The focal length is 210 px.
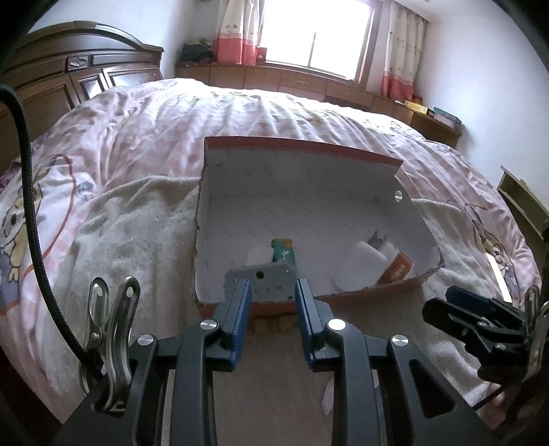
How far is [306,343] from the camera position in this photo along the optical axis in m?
0.075

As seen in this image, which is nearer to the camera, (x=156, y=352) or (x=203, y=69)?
(x=156, y=352)

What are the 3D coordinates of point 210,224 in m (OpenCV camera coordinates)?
(-0.077, -0.008, 0.242)

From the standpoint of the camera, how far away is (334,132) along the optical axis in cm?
46.1

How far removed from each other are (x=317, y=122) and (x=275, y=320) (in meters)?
0.483

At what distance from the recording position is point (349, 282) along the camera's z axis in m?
0.197

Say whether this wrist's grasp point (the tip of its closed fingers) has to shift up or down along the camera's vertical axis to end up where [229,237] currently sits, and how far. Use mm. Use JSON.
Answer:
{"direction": "up", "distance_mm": 27}

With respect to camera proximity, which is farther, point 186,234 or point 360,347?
point 186,234

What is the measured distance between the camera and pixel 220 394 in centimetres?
13.2

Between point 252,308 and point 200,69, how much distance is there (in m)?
2.448

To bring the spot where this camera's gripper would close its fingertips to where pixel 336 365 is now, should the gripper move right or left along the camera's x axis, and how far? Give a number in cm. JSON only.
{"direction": "right", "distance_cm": 2.3}

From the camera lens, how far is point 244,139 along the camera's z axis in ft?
0.698

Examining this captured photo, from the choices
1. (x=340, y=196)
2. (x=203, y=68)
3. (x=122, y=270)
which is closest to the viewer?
(x=122, y=270)

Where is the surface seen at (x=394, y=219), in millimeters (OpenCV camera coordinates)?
(186, -18, 292)

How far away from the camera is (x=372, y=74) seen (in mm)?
2018

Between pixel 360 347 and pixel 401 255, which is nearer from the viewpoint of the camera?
pixel 360 347

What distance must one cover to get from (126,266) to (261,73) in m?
2.333

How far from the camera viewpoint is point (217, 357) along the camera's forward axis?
0.064 m

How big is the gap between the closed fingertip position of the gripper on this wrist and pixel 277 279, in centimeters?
4.7

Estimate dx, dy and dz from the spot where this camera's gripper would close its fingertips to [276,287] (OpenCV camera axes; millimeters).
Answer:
(1, 13, 45)

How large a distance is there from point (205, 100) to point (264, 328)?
2.128 feet

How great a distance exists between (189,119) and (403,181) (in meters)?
0.499

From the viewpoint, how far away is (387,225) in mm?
292

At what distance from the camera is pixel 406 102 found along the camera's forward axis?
1897 mm

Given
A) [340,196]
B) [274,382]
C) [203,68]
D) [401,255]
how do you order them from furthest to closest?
1. [203,68]
2. [340,196]
3. [401,255]
4. [274,382]

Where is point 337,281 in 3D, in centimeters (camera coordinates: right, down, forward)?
(6.8, 5.5, 21.7)

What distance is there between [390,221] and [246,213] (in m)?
0.221
